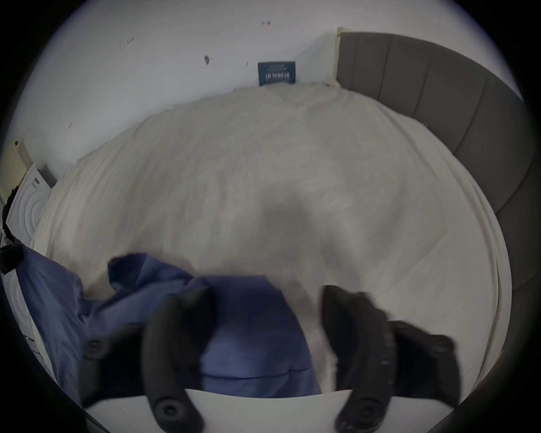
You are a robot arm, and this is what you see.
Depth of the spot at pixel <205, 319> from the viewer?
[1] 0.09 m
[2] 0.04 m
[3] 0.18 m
[1]
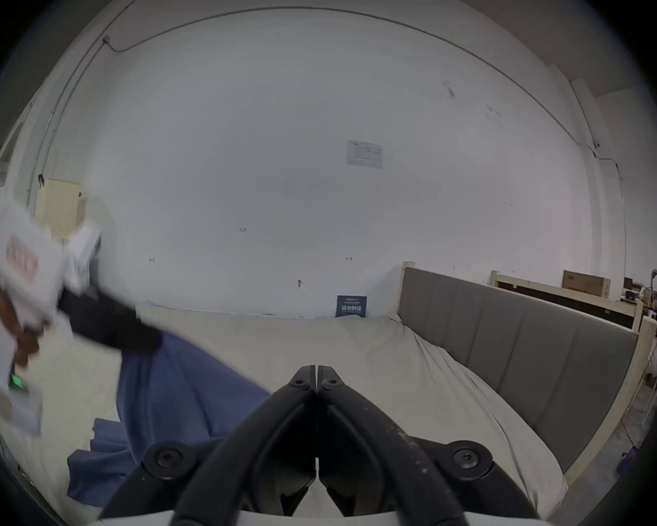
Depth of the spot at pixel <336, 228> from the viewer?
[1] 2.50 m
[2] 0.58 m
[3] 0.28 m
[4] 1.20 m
[4]
